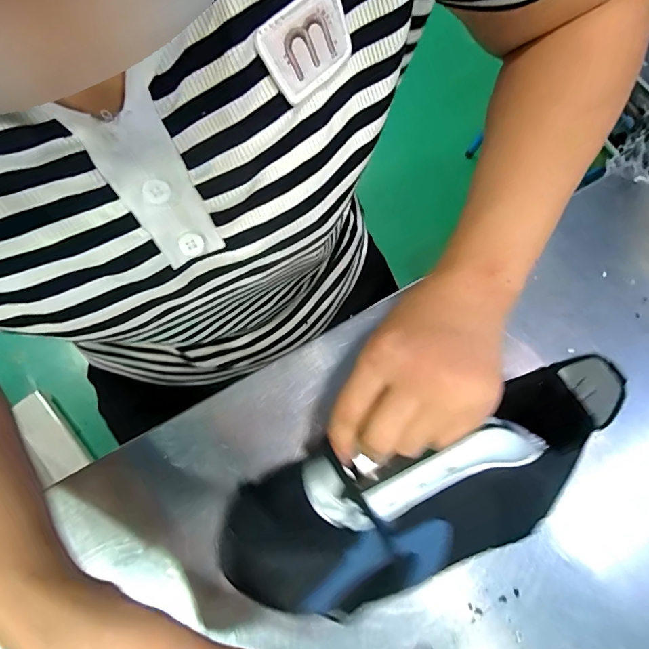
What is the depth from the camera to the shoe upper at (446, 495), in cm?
24.8
